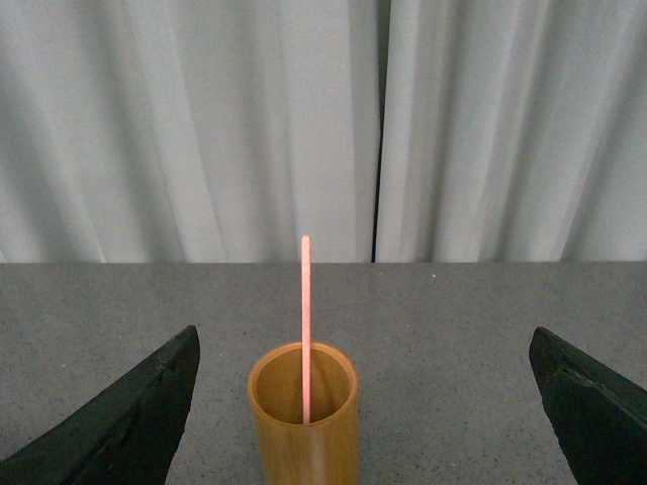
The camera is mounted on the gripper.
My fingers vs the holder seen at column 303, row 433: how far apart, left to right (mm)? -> 21 millimetres left
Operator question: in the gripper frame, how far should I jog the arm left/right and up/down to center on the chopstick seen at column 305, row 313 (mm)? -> 23 millimetres left, 131 millimetres down
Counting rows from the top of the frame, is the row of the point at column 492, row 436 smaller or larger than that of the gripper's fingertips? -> Larger
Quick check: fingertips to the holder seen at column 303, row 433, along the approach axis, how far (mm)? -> About 87 millimetres
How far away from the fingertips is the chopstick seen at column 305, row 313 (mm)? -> About 215 millimetres
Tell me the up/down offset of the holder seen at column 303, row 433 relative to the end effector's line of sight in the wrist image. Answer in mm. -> 162 millimetres down
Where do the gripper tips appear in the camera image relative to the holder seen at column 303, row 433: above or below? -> Above
